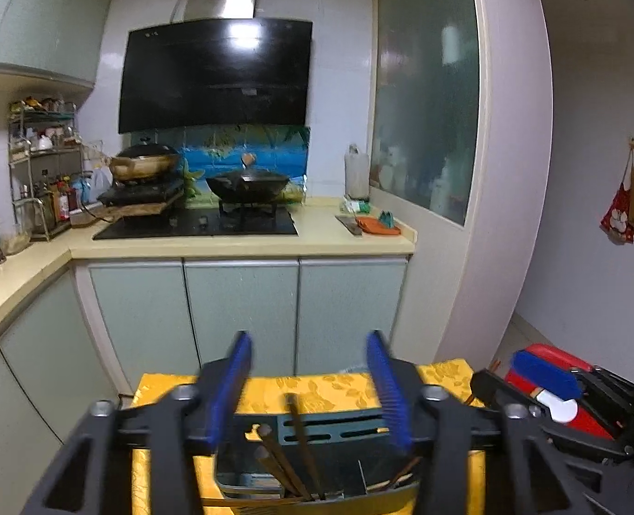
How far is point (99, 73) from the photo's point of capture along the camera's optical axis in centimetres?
89.3

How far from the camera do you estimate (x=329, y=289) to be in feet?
3.114

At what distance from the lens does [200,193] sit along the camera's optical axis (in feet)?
4.191

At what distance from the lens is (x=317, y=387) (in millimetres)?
469

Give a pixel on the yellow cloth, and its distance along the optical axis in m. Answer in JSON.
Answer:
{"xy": [335, 384], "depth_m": 0.477}

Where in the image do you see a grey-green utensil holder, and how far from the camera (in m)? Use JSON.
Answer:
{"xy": [307, 507], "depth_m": 0.192}

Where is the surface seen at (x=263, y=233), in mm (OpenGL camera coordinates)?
(-176, 80, -928)

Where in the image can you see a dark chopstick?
[303, 439]

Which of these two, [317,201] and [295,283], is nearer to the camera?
[295,283]

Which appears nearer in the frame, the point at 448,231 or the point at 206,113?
the point at 448,231

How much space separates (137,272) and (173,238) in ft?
0.547

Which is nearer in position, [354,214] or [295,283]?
[295,283]

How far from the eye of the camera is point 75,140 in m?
0.889

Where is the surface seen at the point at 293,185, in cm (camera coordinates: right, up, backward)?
(-11.3, 34.9, -135.4)

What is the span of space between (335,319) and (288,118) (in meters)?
0.842

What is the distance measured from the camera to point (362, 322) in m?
1.037

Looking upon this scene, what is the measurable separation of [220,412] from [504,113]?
2.691ft

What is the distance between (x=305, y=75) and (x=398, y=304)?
1.021 meters

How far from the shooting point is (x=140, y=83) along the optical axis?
2.933 feet

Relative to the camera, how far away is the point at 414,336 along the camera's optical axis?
93.7 cm
